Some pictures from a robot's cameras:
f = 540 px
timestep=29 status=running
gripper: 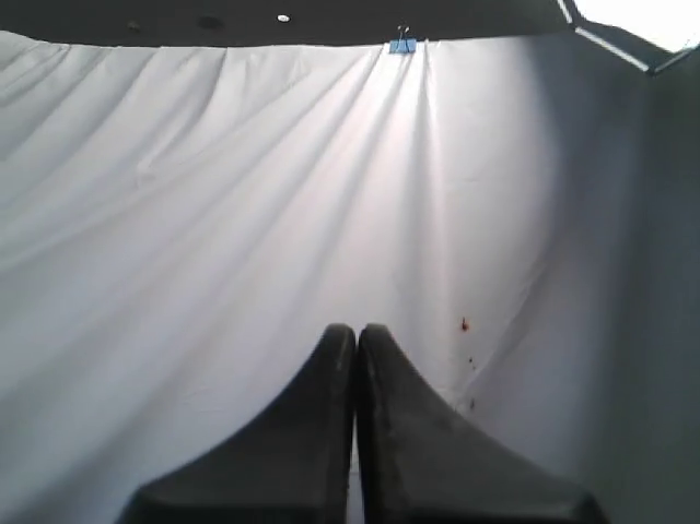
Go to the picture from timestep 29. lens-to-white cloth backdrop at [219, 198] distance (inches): 41.7
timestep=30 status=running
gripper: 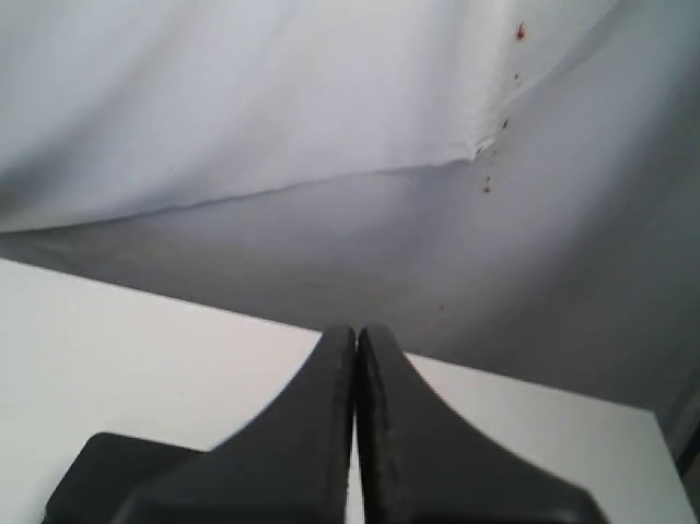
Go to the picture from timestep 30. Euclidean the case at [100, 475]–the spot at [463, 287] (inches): 28.0
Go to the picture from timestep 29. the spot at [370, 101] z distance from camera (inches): 41.5
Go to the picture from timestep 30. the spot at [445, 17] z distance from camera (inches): 30.8
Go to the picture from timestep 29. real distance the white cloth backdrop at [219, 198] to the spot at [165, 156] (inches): 5.8
